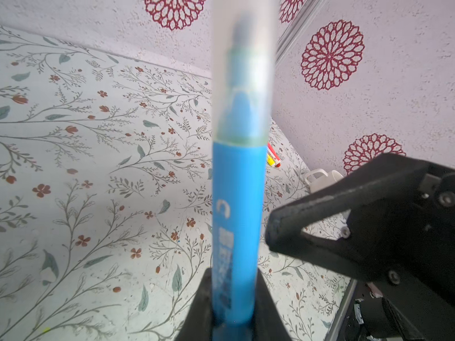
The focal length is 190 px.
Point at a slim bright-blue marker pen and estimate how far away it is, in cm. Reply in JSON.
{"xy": [245, 20], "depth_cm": 3.9}
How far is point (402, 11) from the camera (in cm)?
54.2
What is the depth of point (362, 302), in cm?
42.3
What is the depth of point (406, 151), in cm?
57.5
